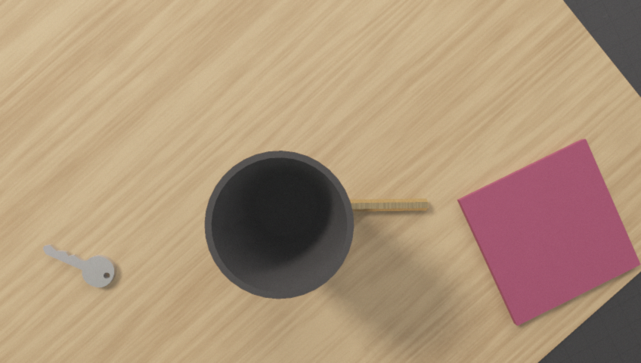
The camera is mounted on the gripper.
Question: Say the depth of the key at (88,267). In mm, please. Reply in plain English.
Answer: The distance between the lens and the key at (88,267) is 272 mm.

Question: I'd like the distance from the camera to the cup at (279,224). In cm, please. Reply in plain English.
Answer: The cup at (279,224) has a depth from the camera of 27.6 cm.

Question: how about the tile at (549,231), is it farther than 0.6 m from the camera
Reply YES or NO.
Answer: NO

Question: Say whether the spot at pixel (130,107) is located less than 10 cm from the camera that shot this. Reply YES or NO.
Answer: NO

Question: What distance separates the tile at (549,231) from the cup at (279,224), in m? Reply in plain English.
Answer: The segment joining the tile at (549,231) and the cup at (279,224) has a length of 0.178 m.

